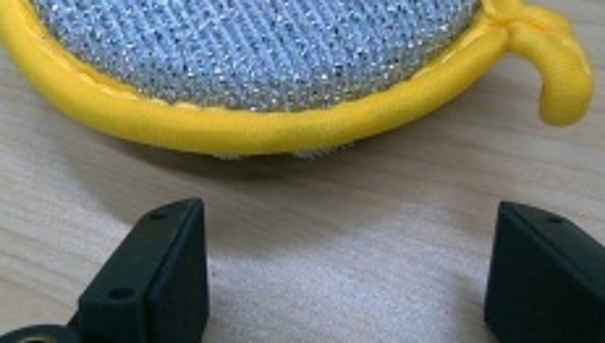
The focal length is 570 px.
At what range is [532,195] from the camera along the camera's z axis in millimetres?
123

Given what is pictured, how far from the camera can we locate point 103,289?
0.218 feet

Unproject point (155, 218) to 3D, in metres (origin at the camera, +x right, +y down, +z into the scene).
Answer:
(-0.023, 0.007, 0.089)

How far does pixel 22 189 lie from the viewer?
0.122 m

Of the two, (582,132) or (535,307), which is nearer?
(535,307)

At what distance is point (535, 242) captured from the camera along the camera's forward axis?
8.0 cm

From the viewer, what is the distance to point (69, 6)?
0.112 meters

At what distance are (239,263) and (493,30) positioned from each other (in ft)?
0.220

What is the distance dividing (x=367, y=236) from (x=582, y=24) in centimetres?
8.7

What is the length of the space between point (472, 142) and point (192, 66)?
2.57 inches

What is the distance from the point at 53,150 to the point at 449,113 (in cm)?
9.1

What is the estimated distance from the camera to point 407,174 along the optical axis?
125mm

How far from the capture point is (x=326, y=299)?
0.357ft

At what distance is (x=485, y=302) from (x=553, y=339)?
33 mm

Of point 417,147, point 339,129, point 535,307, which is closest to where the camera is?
point 535,307

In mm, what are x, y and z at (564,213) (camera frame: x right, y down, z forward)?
(56, 9, 120)

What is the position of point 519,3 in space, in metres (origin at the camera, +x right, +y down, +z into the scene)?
(0.043, -0.033, 0.115)

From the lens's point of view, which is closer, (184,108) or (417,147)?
(184,108)

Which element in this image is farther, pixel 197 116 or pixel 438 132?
pixel 438 132

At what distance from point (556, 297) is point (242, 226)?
64 mm

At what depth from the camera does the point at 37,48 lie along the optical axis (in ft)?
0.372

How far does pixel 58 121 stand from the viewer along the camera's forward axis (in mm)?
133

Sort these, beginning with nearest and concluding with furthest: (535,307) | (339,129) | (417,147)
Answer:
(535,307) < (339,129) < (417,147)
